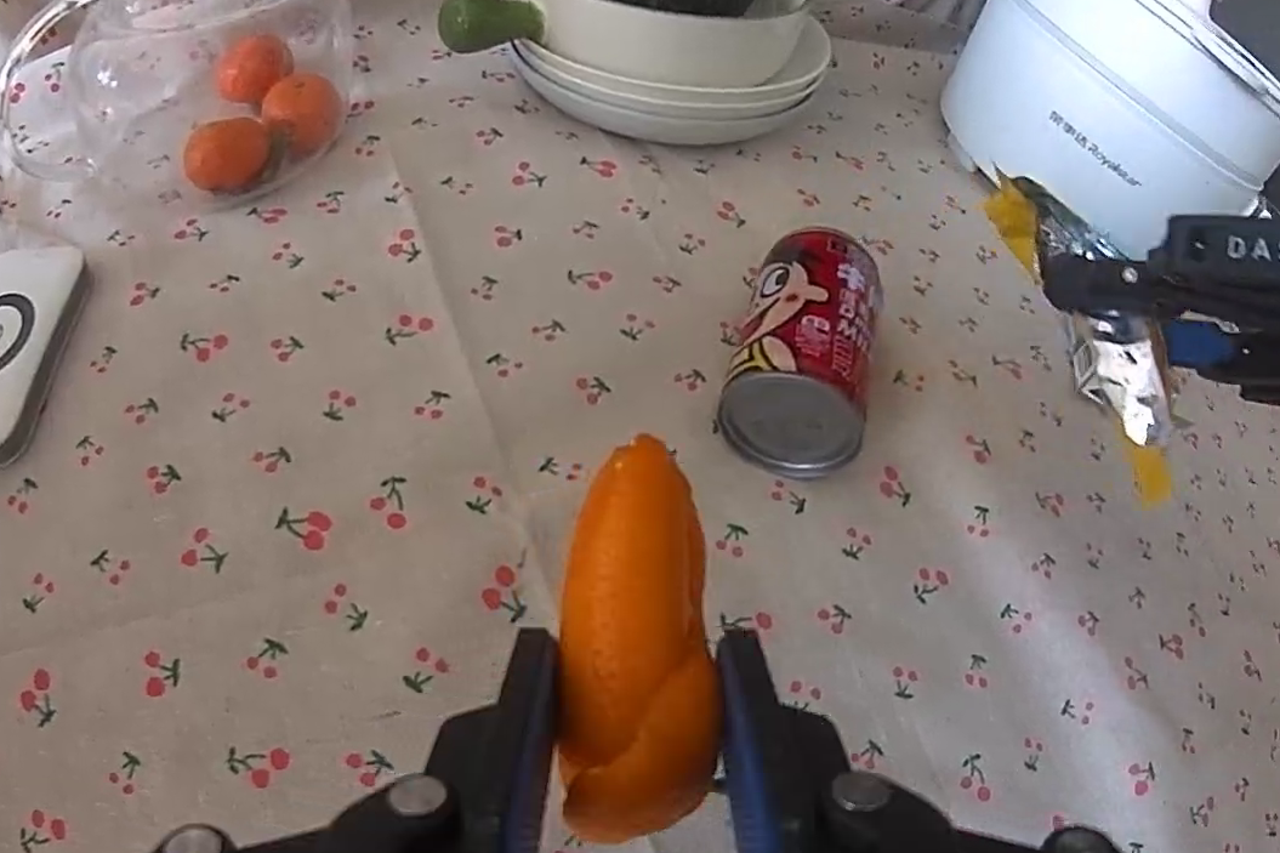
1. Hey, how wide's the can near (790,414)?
4.5 cm
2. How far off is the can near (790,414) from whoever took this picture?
24.1 cm
